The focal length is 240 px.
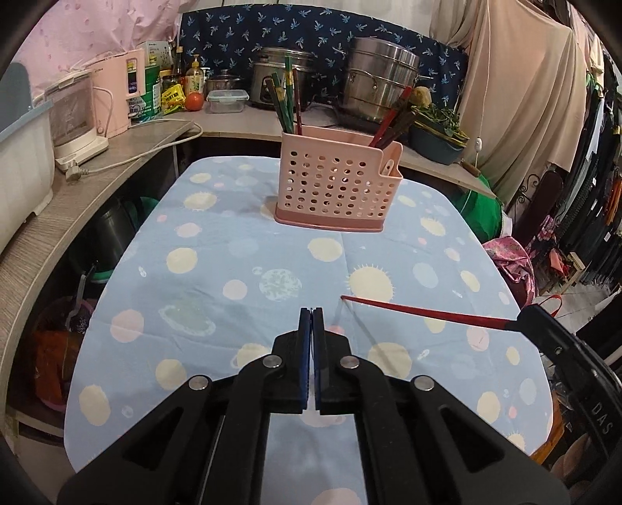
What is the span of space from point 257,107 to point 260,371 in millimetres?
974

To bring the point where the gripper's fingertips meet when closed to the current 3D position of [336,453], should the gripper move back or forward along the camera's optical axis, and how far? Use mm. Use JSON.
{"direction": "forward", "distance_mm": 30}

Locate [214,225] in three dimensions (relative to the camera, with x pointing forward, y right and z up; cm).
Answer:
(34.8, -15.1, 4.1)

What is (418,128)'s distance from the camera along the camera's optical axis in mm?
699

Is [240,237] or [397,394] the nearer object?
[397,394]

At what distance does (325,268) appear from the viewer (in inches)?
12.69

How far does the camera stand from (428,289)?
0.322m

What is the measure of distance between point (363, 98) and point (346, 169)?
1.916 ft

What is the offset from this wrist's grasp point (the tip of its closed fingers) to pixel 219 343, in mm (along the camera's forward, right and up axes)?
(93, -95, -60)

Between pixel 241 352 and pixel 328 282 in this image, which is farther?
pixel 328 282

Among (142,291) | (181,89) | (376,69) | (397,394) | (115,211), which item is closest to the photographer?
(397,394)

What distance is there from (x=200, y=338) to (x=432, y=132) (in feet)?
2.756

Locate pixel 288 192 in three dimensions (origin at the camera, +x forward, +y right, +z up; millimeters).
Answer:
(344, -35, 88)

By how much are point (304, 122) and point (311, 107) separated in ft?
0.994

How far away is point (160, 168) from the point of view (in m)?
0.585

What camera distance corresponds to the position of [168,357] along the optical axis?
7.76 inches

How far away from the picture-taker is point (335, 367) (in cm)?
7.8

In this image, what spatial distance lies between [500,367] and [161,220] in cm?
57.3

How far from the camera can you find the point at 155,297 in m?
0.241

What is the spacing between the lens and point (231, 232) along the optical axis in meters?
0.345

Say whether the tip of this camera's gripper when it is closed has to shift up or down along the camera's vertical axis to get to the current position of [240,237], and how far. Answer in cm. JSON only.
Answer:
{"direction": "up", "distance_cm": 5.7}

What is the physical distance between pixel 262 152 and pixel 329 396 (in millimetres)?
670

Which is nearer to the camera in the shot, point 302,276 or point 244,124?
point 302,276

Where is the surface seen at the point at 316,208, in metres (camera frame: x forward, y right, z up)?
(0.362, 0.008, 0.066)

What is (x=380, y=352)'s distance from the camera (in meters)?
0.245

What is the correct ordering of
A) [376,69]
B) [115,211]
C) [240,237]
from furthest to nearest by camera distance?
[376,69]
[115,211]
[240,237]

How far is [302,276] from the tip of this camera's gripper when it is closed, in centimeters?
17.6
